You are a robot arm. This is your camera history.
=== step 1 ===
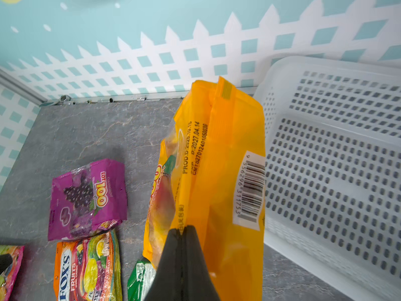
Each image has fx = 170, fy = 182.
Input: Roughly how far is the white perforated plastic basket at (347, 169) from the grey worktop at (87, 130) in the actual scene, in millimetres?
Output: 632 mm.
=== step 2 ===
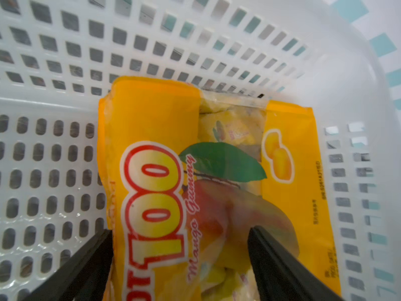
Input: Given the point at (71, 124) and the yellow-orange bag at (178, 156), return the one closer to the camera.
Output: The yellow-orange bag at (178, 156).
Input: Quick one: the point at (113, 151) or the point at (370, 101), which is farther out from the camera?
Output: The point at (370, 101).
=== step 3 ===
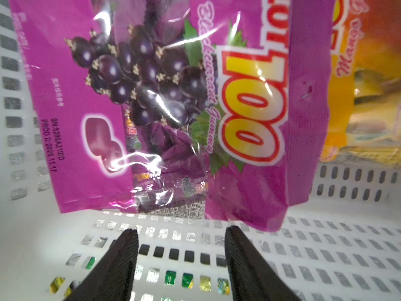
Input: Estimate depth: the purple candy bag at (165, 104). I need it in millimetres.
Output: 95 mm.
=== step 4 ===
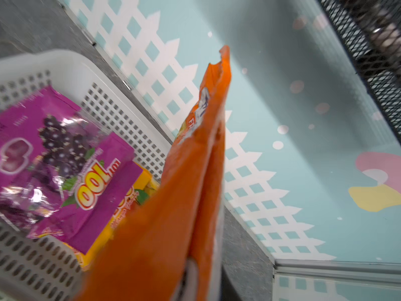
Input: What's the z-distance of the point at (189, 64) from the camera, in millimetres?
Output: 369 mm.
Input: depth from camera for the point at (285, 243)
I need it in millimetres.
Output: 564 mm.
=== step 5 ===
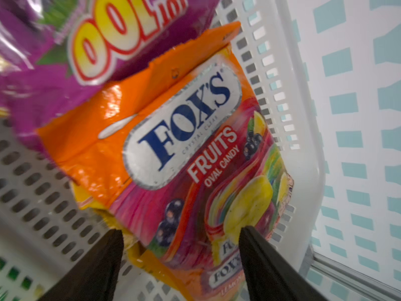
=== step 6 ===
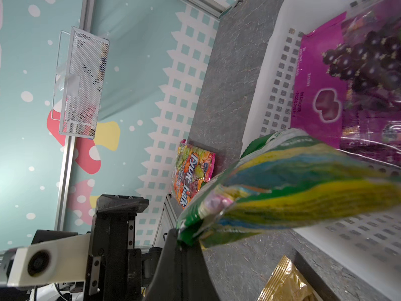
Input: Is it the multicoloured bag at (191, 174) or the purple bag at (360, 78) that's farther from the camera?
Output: The multicoloured bag.
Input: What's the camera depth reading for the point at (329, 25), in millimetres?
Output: 208 mm.
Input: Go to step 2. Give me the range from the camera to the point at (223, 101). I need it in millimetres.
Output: 112 mm.
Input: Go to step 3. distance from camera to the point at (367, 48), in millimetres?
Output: 100 mm.
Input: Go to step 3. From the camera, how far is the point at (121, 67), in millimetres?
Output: 88 mm.
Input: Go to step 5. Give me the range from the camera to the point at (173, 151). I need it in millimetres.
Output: 98 mm.
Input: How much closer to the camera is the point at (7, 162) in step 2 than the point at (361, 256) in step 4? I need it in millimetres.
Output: 393 mm.
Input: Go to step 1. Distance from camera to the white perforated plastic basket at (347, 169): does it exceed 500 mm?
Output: No.
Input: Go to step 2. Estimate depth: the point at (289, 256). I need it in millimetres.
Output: 76 mm.
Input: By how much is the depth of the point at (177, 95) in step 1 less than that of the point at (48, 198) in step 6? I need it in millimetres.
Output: 100 mm.
